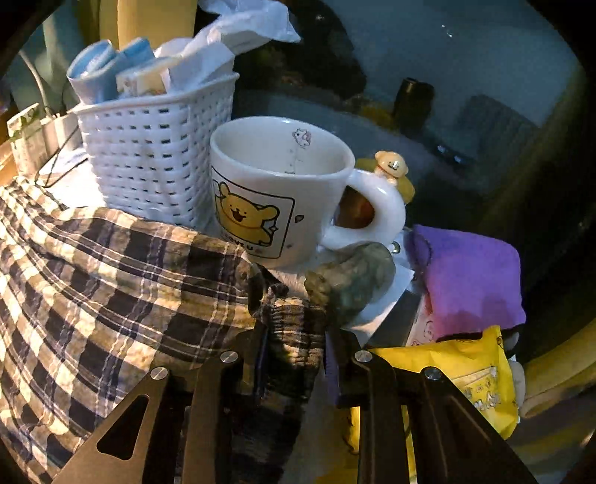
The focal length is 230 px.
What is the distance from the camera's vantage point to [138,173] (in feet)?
0.36

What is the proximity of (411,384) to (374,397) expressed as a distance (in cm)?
2.0

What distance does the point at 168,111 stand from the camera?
86 mm

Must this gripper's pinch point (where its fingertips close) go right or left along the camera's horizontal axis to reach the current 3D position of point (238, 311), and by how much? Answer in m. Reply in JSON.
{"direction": "left", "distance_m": 0.033}

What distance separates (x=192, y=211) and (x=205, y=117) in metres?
0.06

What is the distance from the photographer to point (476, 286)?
16.5 centimetres

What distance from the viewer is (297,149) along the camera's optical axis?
171 mm

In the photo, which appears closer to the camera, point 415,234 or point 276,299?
point 276,299

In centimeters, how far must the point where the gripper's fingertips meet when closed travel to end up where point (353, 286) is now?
3.7

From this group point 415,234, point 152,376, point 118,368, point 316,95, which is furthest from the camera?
point 316,95

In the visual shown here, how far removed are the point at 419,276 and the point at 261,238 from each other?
5.25 inches

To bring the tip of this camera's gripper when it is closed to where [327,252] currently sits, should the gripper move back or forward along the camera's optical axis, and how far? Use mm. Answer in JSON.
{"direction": "forward", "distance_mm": 47}

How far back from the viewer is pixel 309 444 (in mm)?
94

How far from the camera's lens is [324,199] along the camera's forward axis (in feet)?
0.43

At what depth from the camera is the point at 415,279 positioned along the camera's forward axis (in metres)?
0.17

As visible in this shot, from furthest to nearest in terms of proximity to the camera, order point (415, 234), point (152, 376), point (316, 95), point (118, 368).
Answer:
point (316, 95) → point (415, 234) → point (118, 368) → point (152, 376)

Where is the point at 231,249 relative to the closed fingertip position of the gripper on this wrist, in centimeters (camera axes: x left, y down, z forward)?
(4.1, -3.9, 0.9)

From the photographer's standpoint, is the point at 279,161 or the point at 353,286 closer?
the point at 353,286

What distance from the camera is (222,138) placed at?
5.32 inches

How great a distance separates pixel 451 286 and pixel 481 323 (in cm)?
4.8

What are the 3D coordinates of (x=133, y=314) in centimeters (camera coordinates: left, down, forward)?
(10.0, 3.8, 11.4)

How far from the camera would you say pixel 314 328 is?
0.11 metres

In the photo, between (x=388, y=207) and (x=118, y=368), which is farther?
(x=388, y=207)

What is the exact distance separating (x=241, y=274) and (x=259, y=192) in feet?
0.16

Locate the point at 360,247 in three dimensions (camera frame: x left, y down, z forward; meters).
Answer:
(-0.043, -0.004, 0.148)

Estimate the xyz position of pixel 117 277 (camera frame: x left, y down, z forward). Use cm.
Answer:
(12.0, 1.6, 12.1)

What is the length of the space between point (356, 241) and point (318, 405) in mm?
111
